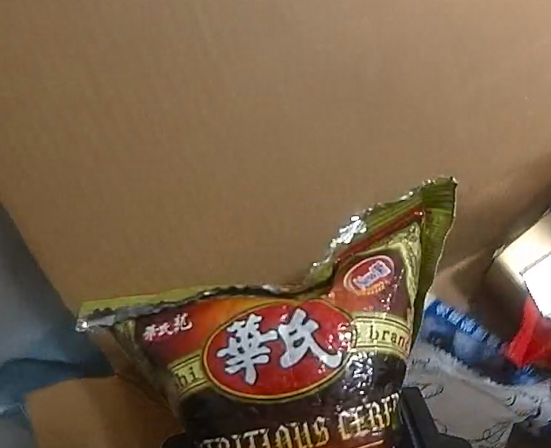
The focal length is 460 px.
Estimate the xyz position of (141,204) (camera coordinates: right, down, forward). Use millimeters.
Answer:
(-36, -6, 120)

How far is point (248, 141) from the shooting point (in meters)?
0.12

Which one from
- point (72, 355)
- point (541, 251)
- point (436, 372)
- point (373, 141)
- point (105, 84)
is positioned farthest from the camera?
point (72, 355)

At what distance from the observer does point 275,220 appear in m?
0.13

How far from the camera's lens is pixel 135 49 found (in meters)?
0.10

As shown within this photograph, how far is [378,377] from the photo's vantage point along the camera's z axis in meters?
0.08

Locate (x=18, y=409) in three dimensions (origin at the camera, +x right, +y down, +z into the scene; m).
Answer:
(-0.211, 0.141, 0.302)

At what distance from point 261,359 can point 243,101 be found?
7.0 centimetres

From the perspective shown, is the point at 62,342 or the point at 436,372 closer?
the point at 436,372

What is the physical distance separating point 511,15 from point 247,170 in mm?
101

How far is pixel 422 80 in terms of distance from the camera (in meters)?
0.13

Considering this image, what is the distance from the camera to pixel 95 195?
11.5 cm

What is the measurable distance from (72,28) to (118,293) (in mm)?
75

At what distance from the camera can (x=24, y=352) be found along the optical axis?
0.33m

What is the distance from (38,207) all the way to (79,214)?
0.47 inches

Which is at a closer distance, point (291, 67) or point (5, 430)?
point (291, 67)

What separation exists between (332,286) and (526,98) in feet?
0.36

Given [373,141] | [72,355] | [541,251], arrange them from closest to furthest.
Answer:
[373,141]
[541,251]
[72,355]

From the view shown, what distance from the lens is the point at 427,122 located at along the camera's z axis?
13.3cm

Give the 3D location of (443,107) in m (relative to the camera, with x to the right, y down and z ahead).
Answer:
(0.052, -0.038, 0.132)

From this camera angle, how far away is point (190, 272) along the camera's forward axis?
0.13m

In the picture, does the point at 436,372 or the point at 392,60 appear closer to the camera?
the point at 392,60

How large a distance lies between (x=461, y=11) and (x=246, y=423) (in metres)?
0.13
